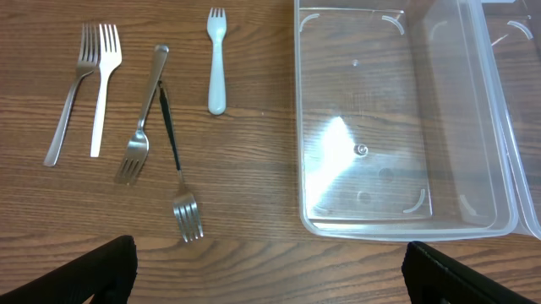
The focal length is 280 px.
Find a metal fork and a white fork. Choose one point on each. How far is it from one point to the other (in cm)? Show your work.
Metal fork: at (89, 51), depth ≈ 35.4 cm
White fork: at (112, 54), depth ≈ 35.4 cm
Difference in the image plane ≈ 3.1 cm
Depth difference = 35.4 − 35.4 = 0.0 cm
Distance = √(difference in the image plane² + depth difference²) = √(3.1² + 0.0²) = 3.1 cm
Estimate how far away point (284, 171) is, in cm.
32.9
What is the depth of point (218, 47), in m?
0.362
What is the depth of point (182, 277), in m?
0.296
